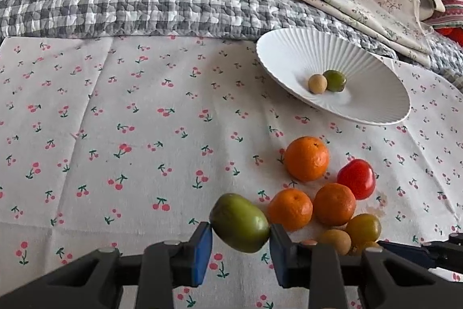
1. Does moving the green fruit seen at x=237, y=221 a short way to the left in the image take it farther from the red tomato seen at x=357, y=174?
yes
2. If you moved straight from the lens to each object at the same pace, which trip, to the red tomato seen at x=357, y=174 or the green fruit seen at x=237, y=221, would be slower?
the red tomato
3. Does the red tomato seen at x=357, y=174 fall inside the right half of the frame?
yes
4. Trimming one side off the image so that the orange seen at x=306, y=158 is cut out, which side goes, the left or right?
right
5. If this photo were mirrored side-to-side, on which side of centre would the cherry-print cloth seen at x=78, y=147 be: left or right?
right
